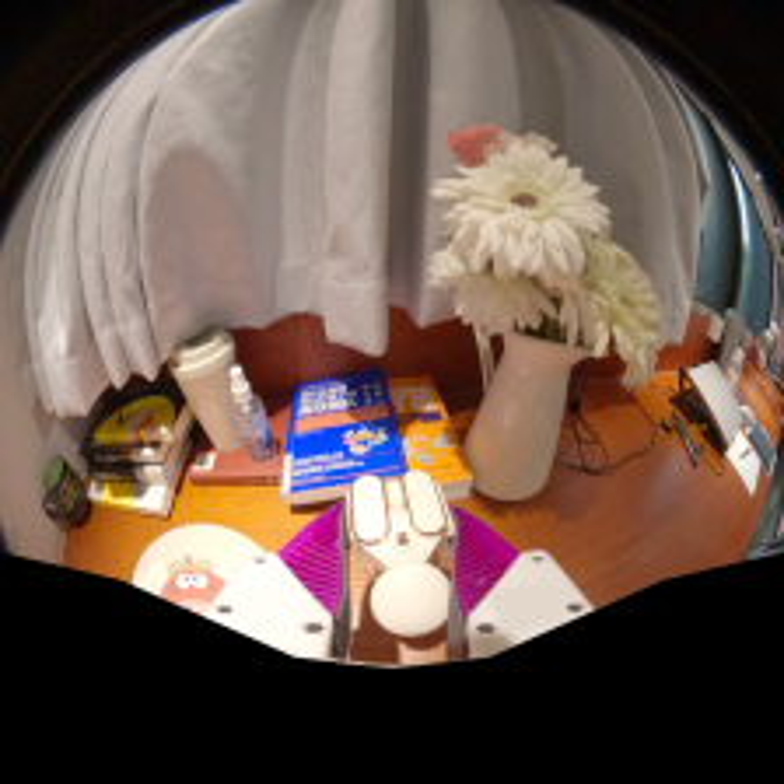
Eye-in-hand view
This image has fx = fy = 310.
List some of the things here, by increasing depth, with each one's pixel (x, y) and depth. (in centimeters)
white flower: [526, 208]; 14.9 cm
white flower: [617, 285]; 17.3 cm
white flower: [488, 302]; 20.7 cm
white plate: [187, 565]; 25.4 cm
beige coffee cup: [201, 365]; 29.2 cm
white vase: [512, 439]; 31.1 cm
clear spray bottle: [250, 414]; 32.6 cm
red book: [208, 467]; 35.8 cm
blue book: [344, 428]; 38.1 cm
orange book: [428, 435]; 39.4 cm
black cable: [586, 435]; 43.7 cm

